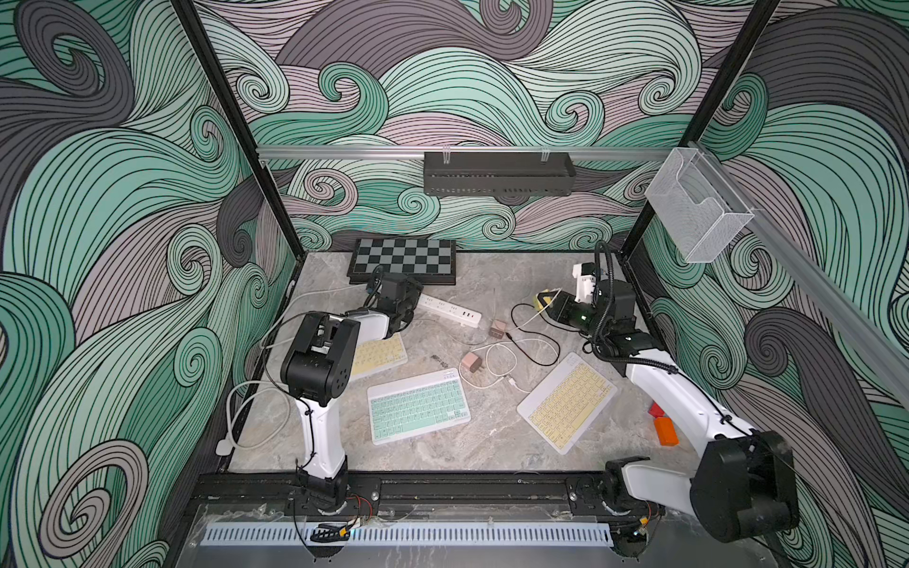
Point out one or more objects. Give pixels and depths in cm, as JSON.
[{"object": "black charging cable", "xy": [520, 304], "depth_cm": 108.6}, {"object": "yellow charger adapter", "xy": [538, 306], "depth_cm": 82.5}, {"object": "pink charger adapter", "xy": [471, 361], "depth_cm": 94.3}, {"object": "green wireless keyboard", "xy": [411, 406], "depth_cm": 88.0}, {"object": "white slotted cable duct", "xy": [250, 534], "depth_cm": 71.2}, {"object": "black base rail", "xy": [394, 493], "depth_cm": 76.5}]
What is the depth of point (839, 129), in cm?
59.8
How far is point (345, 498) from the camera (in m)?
0.686
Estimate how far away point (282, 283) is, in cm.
118.3
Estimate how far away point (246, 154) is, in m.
0.959
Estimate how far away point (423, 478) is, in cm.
78.3
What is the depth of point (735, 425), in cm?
43.9
